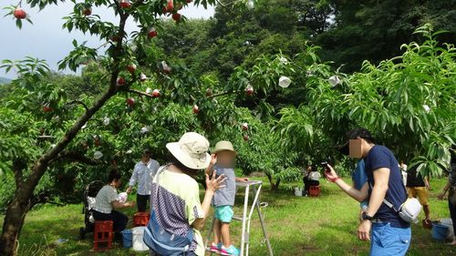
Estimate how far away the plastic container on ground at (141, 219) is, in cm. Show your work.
Opposite edges: (132, 218), (149, 218)
Physical size ≈ 27.1 cm
Size in the image = 149 − 132 = 17 px
Focal length ≈ 400 px
Depth = focal length × physical size ÷ size in the image = 400 × 27.1 ÷ 17 = 637.6 cm
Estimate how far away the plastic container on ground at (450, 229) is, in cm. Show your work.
Opposite edges: (446, 217), (450, 239)
Physical size ≈ 34.5 cm
Size in the image = √((450 − 446)² + (239 − 217)²) = 22 px
Depth = focal length × physical size ÷ size in the image = 400 × 34.5 ÷ 22 = 627.3 cm
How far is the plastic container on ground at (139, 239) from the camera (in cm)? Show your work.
Opposite edges: (140, 226), (140, 251)
Physical size ≈ 36.8 cm
Size in the image = 251 − 226 = 25 px
Depth = focal length × physical size ÷ size in the image = 400 × 36.8 ÷ 25 = 588.8 cm
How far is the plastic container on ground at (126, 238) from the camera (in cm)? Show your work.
Opposite edges: (126, 229), (127, 248)
Physical size ≈ 28.7 cm
Size in the image = √((127 − 126)² + (248 − 229)²) = 19 px
Depth = focal length × physical size ÷ size in the image = 400 × 28.7 ÷ 19 = 604.2 cm
